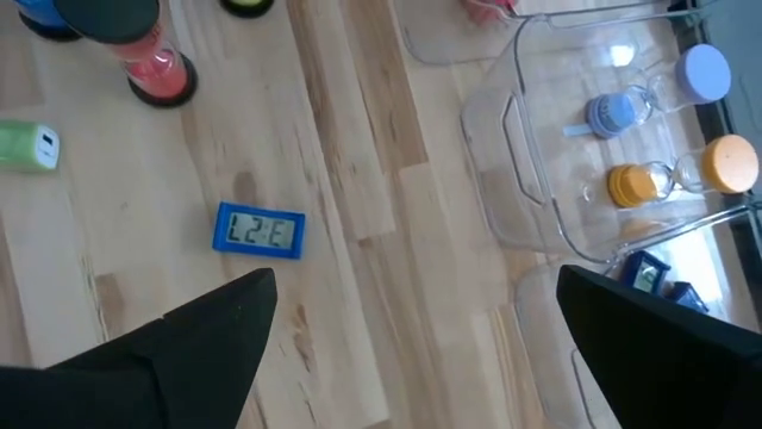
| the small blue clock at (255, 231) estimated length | 61 mm |
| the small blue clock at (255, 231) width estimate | 34 mm |
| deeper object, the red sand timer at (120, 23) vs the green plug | The green plug |
